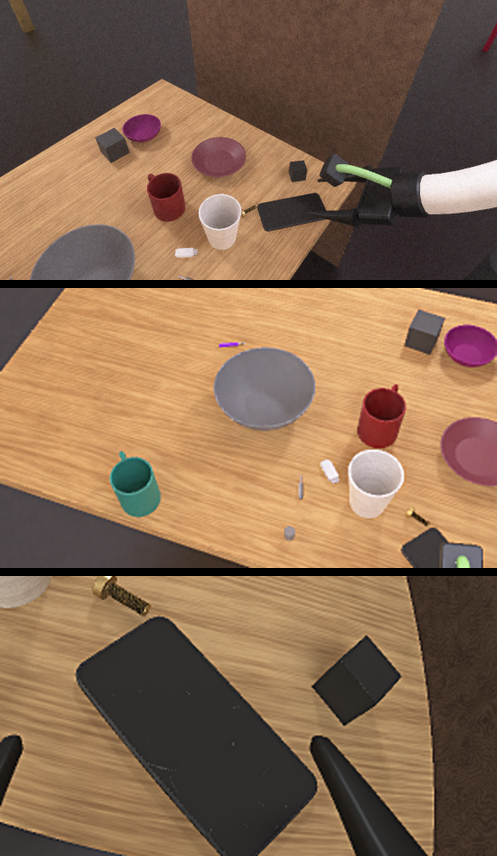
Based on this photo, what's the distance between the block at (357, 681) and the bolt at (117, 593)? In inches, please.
Around 6.5 in
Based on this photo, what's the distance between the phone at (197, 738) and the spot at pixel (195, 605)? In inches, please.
Around 4.0 in
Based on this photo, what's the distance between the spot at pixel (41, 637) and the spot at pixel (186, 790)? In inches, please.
Around 5.4 in
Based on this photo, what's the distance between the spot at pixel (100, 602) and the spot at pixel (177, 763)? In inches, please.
Around 4.9 in
